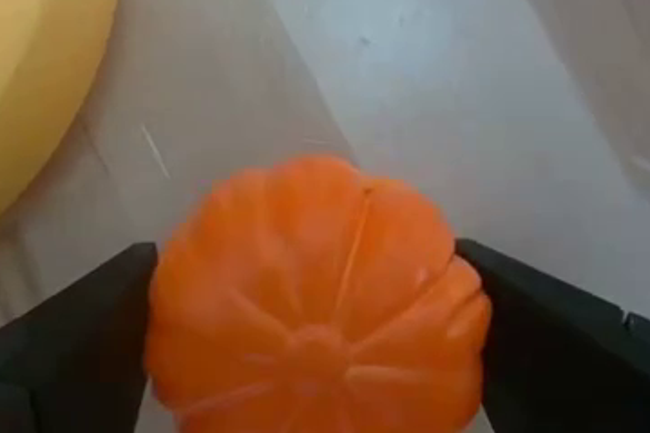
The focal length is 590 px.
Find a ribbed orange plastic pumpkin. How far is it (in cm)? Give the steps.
Location: (323, 303)
Opposite edges: (153, 310), (486, 331)
Size in pixels = sqrt((486 - 153)^2 + (331 - 310)^2) = 334 px
Physical size: about 4.9 cm
Distance from the camera = focal length * physical size / size in pixels = 590 * 4.9 / 334 = 8.7 cm
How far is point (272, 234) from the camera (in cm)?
8.8
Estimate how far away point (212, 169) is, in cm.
11.5
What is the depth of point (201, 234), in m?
0.09
